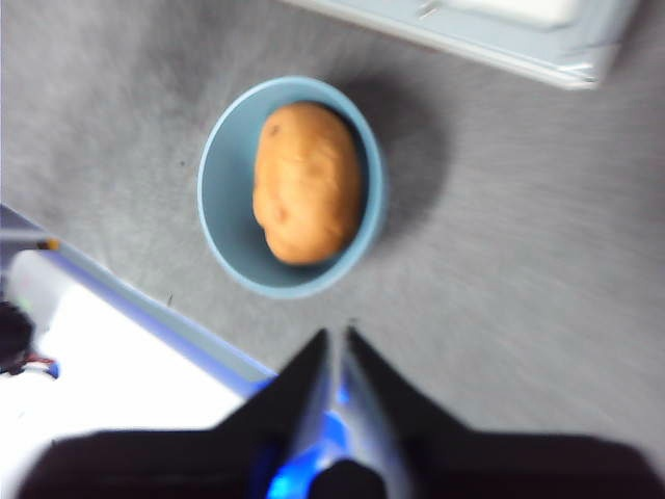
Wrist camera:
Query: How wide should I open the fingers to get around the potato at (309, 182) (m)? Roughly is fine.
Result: ~0.06 m.
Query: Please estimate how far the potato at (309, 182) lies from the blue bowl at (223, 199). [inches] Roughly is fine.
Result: ~3 in.
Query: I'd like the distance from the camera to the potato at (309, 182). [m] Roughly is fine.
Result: ~0.25 m.
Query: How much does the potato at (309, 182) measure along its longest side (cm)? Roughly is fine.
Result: ~9 cm.
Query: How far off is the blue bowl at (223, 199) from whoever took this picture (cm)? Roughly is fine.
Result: ~30 cm.
